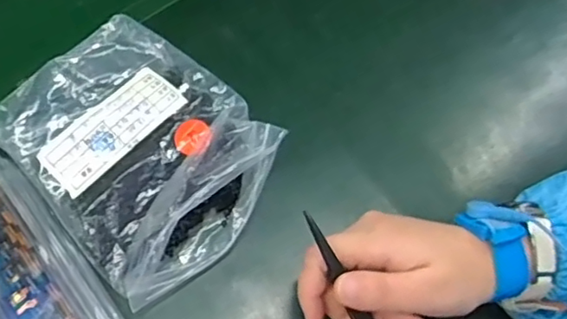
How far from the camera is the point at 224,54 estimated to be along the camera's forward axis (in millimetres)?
427

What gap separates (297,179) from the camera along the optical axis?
39.3 centimetres

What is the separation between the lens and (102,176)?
371 mm

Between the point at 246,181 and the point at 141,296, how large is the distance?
96mm

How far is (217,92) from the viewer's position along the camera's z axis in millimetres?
398

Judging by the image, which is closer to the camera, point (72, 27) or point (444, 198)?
point (444, 198)

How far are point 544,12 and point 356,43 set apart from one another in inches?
5.83

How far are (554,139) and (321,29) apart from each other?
0.182 meters

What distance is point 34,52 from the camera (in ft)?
1.557

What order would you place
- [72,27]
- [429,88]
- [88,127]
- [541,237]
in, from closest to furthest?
[541,237], [88,127], [429,88], [72,27]

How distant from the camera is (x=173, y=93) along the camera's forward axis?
0.389 meters

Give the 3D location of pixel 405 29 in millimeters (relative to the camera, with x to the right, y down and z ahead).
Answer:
(90, -97, 438)

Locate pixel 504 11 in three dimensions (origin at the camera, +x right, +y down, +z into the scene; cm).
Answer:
(16.6, -11.2, 45.0)

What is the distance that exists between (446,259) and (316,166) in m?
0.122

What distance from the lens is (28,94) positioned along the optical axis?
36.5 centimetres

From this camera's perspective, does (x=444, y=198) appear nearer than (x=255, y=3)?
Yes

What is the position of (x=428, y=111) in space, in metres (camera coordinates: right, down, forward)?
(0.101, -0.034, 0.416)

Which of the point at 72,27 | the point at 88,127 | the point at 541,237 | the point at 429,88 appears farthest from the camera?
the point at 72,27

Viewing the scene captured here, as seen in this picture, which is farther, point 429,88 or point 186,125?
point 429,88

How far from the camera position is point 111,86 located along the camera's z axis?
0.381 metres

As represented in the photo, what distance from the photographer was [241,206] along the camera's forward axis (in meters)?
0.364

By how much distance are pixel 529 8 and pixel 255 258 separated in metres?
0.283

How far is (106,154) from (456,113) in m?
0.244
